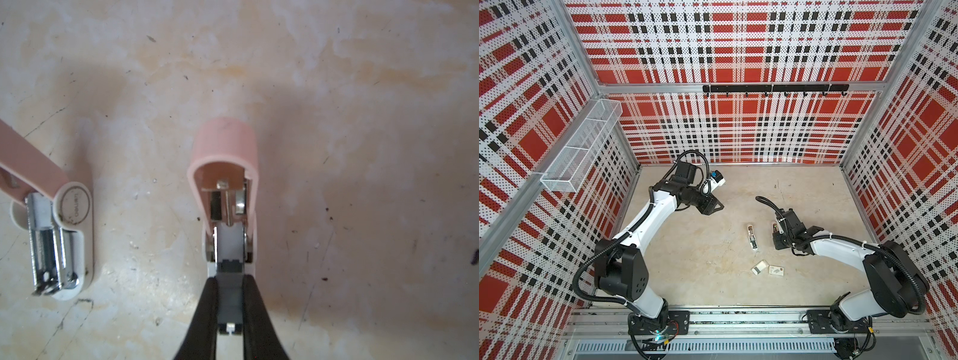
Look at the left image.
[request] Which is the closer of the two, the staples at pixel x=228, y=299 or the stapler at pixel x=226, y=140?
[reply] stapler
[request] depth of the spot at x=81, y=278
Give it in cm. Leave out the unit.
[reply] 11.6
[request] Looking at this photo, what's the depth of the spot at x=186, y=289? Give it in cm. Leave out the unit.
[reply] 12.3
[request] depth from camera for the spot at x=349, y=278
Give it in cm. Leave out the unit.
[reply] 12.2
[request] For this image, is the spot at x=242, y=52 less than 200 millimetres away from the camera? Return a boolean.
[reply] true
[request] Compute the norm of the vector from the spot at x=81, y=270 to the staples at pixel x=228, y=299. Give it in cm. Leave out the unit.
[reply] 9.8
